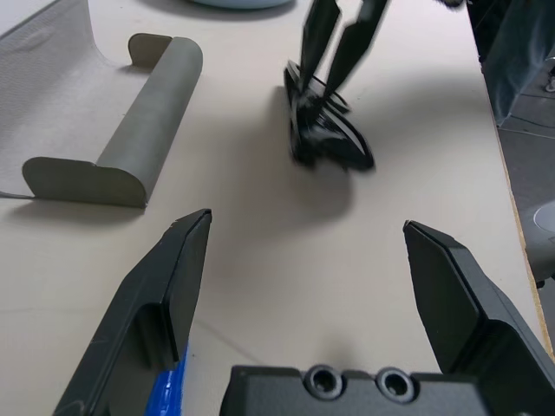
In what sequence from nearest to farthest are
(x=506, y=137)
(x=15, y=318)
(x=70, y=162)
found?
(x=15, y=318) < (x=70, y=162) < (x=506, y=137)

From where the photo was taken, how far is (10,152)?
0.189 meters

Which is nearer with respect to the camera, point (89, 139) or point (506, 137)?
point (89, 139)

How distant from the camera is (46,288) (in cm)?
14.2

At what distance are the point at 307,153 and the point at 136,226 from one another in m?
0.105

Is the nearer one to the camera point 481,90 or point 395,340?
point 395,340

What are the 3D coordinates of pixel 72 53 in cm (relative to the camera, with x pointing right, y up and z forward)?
(-14.1, 10.9, 23.3)

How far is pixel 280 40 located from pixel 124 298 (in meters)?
0.339

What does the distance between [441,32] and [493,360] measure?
441mm

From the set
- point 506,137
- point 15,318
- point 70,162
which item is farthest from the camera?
point 506,137

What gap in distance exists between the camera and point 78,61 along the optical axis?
0.244m

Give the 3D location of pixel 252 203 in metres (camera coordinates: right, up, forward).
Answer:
(-0.013, 0.004, 0.189)

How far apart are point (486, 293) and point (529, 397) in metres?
0.023

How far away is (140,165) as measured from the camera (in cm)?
16.4

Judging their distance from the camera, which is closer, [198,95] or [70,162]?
[70,162]

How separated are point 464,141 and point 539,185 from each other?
1.535 meters

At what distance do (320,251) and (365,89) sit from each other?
0.185 meters

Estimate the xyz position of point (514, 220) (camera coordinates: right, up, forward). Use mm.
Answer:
(142, -6, 203)

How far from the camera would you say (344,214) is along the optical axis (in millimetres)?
191

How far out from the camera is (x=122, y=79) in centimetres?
25.8

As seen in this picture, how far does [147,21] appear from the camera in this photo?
348 mm

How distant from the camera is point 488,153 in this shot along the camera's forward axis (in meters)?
0.246

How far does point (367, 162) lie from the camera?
0.674 feet
